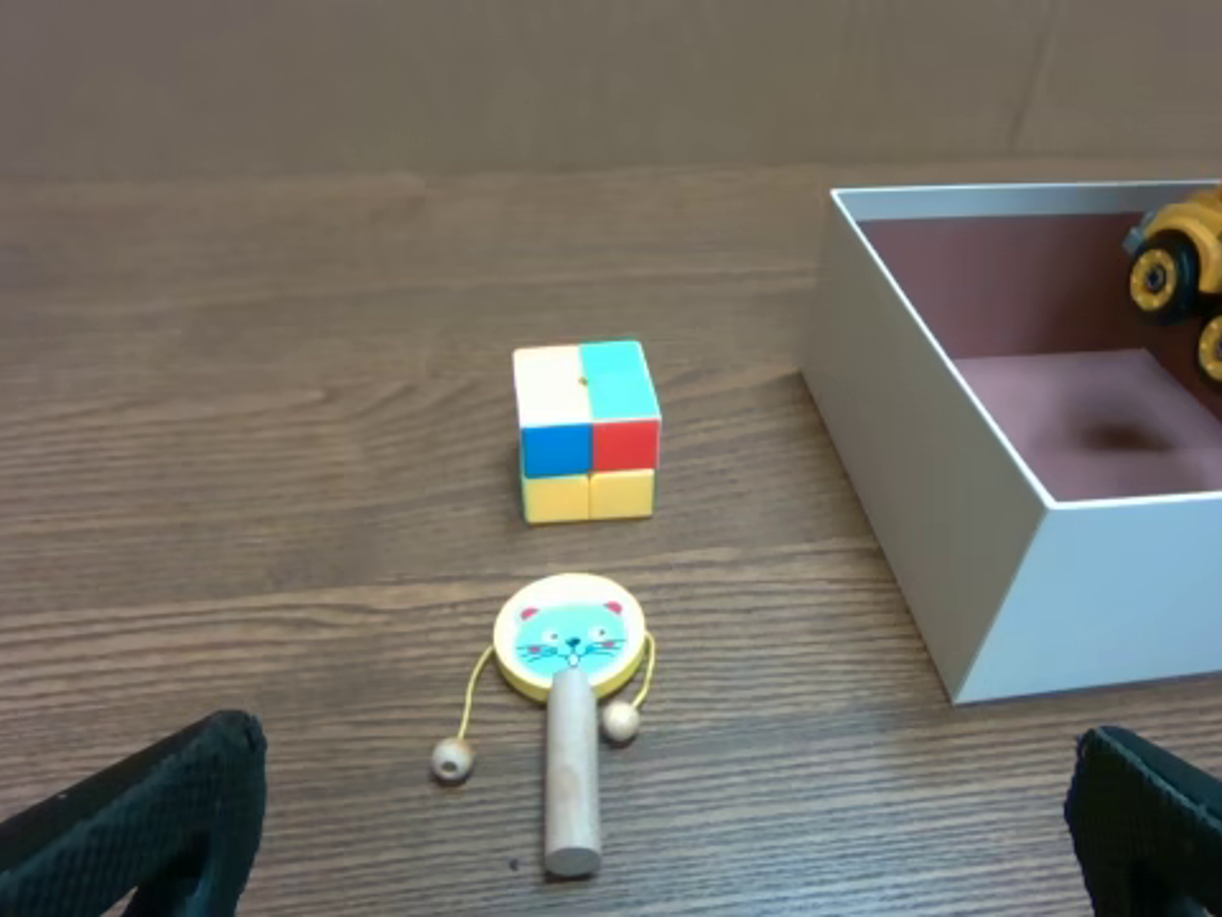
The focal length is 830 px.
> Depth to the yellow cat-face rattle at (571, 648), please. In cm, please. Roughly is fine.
~27 centimeters
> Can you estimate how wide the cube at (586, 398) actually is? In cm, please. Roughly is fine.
~5 centimeters
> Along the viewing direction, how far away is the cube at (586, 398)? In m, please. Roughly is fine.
~0.30 meters
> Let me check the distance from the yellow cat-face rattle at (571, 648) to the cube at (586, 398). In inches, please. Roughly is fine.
~3 inches
